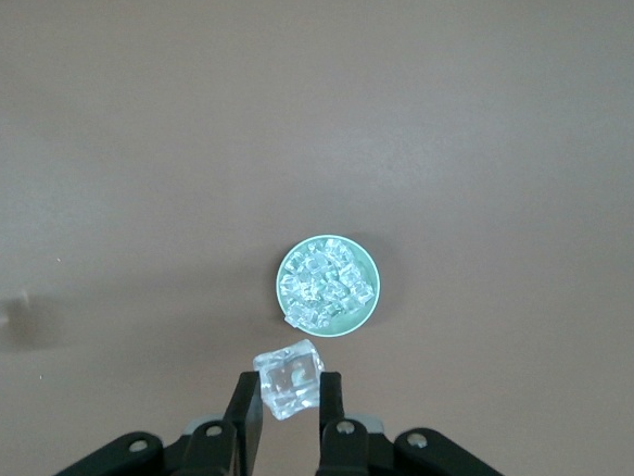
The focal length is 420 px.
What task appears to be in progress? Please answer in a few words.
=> Handling a clear, ice-like cube with a gripper
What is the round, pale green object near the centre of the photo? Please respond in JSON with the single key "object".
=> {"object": "bowl"}
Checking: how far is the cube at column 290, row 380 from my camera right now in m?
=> About 0.174m
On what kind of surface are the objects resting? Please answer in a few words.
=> A plain, smooth greyish surface
